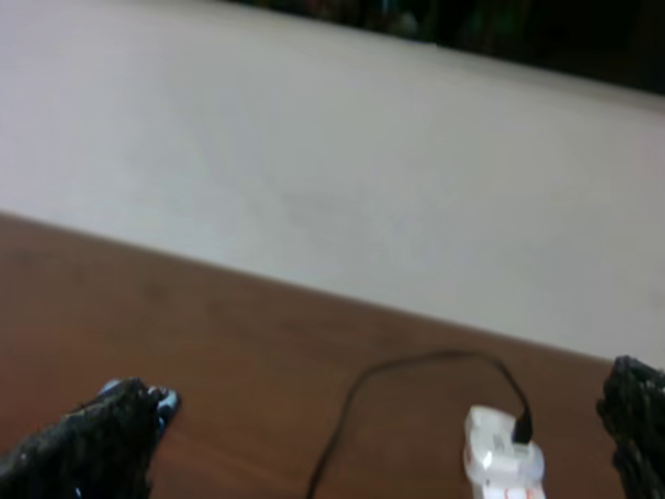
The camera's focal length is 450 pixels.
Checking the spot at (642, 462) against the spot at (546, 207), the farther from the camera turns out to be the spot at (546, 207).
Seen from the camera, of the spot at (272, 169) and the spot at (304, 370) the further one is the spot at (272, 169).
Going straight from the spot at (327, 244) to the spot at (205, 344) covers 22.5 cm.
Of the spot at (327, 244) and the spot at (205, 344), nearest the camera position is the spot at (205, 344).
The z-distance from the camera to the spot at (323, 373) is 54.6 cm.
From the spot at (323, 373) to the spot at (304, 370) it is 2.4 cm.
